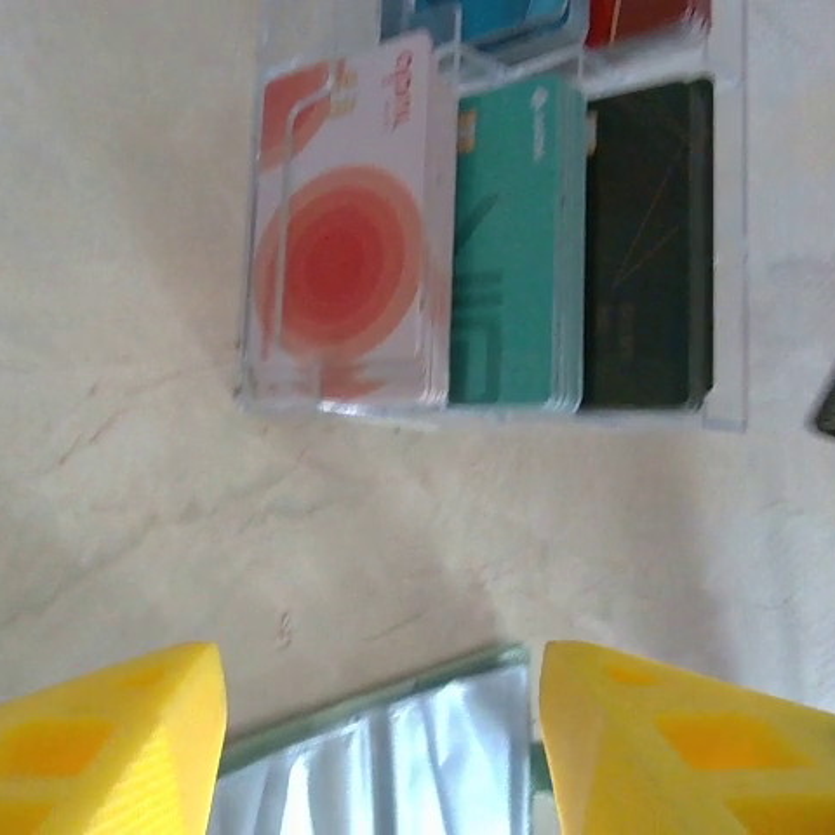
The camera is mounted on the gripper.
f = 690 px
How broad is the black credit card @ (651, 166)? roughly 3.0 centimeters
